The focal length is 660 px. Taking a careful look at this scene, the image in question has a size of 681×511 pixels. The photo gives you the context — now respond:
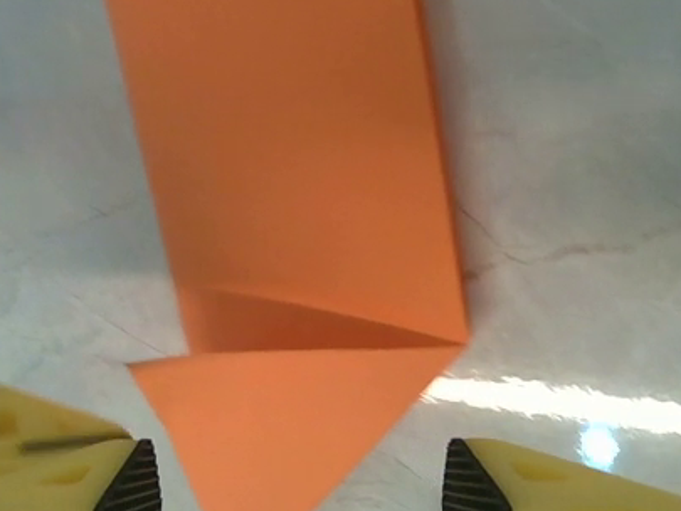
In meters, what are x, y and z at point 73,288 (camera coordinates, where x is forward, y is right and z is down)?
(0.236, -0.098, 0.012)

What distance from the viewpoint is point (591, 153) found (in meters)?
0.127

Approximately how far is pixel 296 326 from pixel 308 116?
0.186 ft

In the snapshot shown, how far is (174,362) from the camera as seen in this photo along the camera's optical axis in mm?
206

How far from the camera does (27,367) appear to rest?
270mm

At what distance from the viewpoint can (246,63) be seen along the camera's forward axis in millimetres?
163

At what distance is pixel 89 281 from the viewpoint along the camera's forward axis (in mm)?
228

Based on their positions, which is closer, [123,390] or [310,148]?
[310,148]

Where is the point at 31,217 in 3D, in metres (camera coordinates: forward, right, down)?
(0.237, -0.115, -0.014)

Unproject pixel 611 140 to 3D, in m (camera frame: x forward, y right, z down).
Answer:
(0.125, 0.050, -0.021)

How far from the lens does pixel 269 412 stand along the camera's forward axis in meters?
0.189

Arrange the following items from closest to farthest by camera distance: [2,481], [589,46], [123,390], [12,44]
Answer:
[2,481] → [589,46] → [12,44] → [123,390]

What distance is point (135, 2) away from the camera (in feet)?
0.581

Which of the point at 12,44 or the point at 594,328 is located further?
the point at 12,44

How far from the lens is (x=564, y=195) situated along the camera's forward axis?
0.435 ft

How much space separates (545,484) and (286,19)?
117 millimetres

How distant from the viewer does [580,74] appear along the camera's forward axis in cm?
12.4

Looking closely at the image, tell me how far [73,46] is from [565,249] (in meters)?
0.156

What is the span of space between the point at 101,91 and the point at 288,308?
90mm

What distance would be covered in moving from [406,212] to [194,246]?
7.2cm

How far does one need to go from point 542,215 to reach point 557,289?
1.6 cm

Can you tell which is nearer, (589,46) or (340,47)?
(589,46)

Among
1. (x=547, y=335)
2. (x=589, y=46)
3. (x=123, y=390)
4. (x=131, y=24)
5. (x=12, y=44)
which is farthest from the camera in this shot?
(x=123, y=390)
